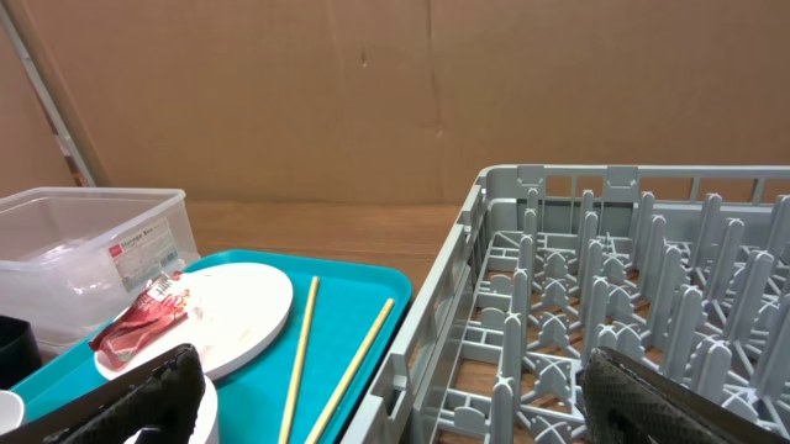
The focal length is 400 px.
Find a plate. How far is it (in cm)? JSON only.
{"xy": [242, 291], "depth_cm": 45.4}
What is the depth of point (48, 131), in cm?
91.6
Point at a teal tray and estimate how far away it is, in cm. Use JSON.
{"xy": [358, 285], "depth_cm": 45.3}
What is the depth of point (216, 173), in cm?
76.3
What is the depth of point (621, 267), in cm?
38.6
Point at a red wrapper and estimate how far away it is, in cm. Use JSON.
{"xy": [154, 313], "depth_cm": 40.5}
